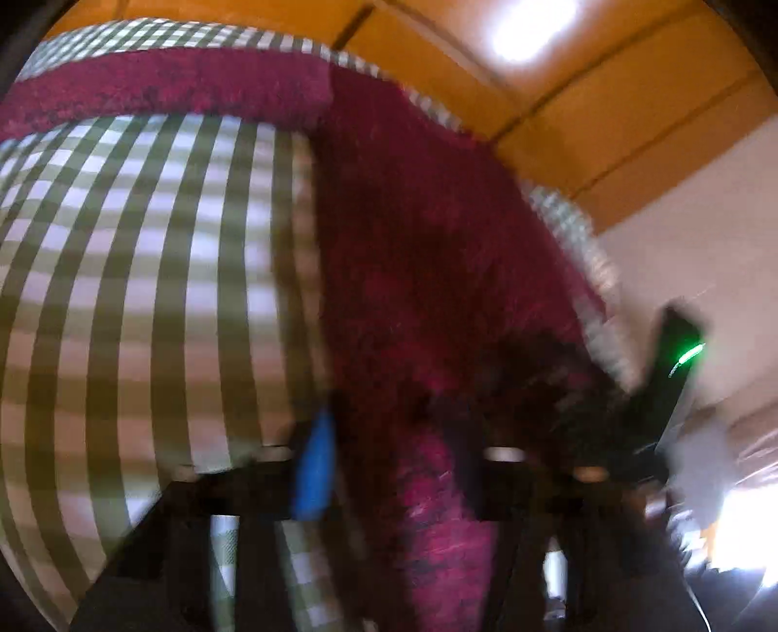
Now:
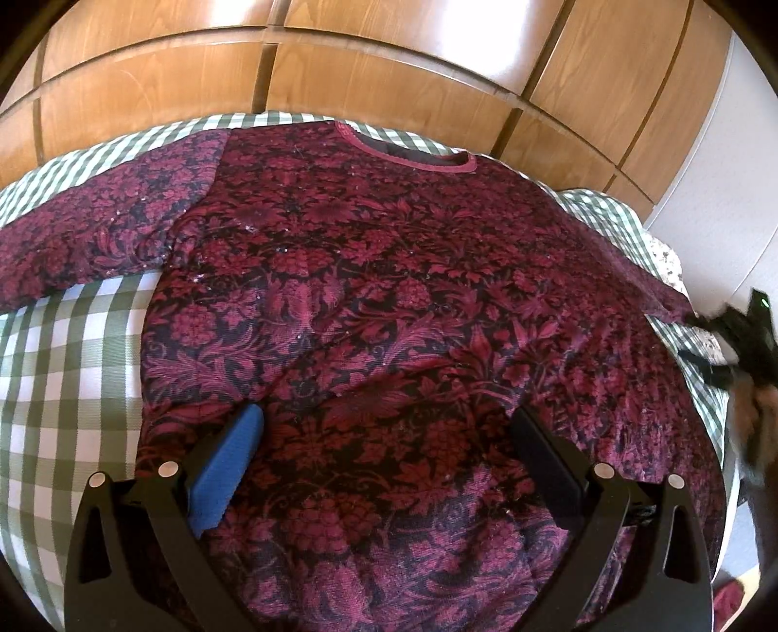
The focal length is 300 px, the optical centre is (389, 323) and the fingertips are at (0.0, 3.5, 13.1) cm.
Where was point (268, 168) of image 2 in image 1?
[363, 105]
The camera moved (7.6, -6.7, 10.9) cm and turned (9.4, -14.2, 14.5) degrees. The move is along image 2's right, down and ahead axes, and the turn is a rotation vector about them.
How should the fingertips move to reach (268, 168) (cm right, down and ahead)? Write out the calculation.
In image 1: (363, 105)
Lens distortion: significant, but it mostly cancels in the depth
Corrected for the turn = (363, 105) rotated by (-9.4, 14.2, -14.5) degrees = (393, 177)
Disparity in x = 393 - 268 = 125 px
Pixels from centre = 393 - 389 = 4 px
Depth = (focal length · move right - pixels from centre · move ahead) / disparity = (300 · 7.6 - 4 · 10.9) / 125 = (2280 - 43.6) / 125 = 2236.4 / 125 = 17.9 cm
Right of the camera ≈ -8.6 cm
Down from the camera ≈ -10.9 cm
From the fingertips = (right, down, depth) - fingertips = (-8.6, -10.9, 17.9) - (0.0, 3.5, 13.1) = (-8.6, -14.4, 4.8) cm
Between the fingers? no
